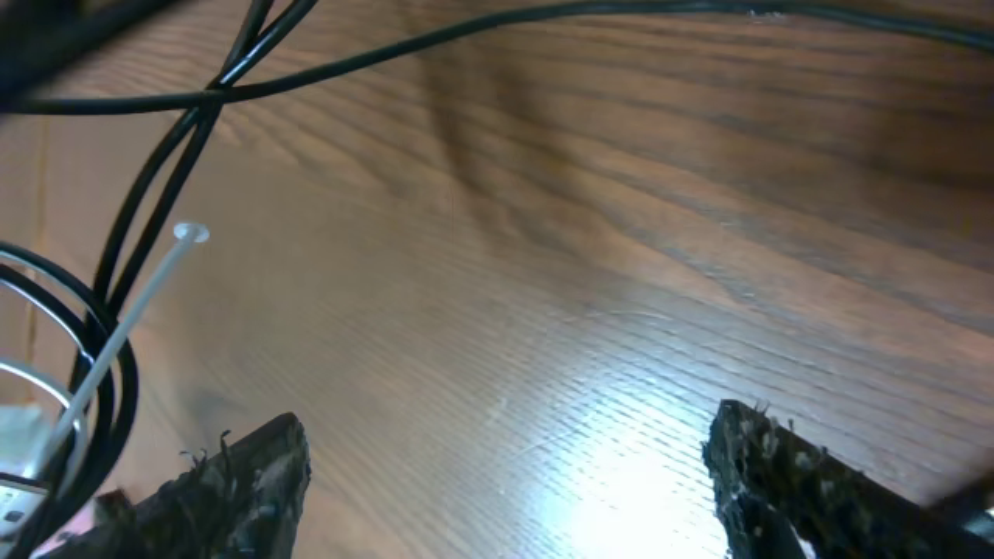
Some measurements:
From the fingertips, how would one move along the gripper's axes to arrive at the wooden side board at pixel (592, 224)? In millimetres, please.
right by 39 mm, up by 7 mm, forward by 118 mm

